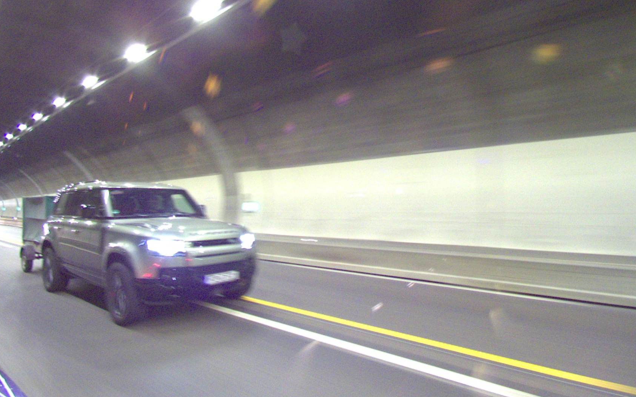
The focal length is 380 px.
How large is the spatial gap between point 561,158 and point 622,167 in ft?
4.24

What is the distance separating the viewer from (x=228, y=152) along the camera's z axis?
18.6m

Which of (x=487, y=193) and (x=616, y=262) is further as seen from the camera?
(x=487, y=193)

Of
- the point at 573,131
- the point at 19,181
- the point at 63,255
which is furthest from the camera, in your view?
the point at 19,181

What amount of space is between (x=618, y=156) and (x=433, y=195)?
4.83 m

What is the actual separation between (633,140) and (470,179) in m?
3.90

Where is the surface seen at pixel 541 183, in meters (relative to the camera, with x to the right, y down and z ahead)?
(6.22, -0.39, 10.69)

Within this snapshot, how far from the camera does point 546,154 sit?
34.5 feet

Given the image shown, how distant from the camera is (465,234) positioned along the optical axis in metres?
11.9

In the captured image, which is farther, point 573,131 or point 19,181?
point 19,181

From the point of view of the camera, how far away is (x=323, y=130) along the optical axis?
1452 cm

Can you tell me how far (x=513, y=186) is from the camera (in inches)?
439

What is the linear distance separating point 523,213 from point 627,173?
2477mm

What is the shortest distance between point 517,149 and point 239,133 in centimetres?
1122

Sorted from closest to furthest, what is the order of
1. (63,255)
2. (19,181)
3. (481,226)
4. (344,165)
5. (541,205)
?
(63,255), (541,205), (481,226), (344,165), (19,181)

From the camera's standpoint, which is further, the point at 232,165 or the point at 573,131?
the point at 232,165

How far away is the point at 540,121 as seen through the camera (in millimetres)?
10320

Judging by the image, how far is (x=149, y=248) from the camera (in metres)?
6.01

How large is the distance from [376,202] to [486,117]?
4678 millimetres

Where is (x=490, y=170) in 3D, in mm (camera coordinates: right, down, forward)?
(5194, -833, 11544)

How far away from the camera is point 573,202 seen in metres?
10.3

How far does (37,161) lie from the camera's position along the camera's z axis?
35.2 m

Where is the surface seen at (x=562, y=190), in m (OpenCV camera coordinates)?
(6.60, -0.21, 10.40)
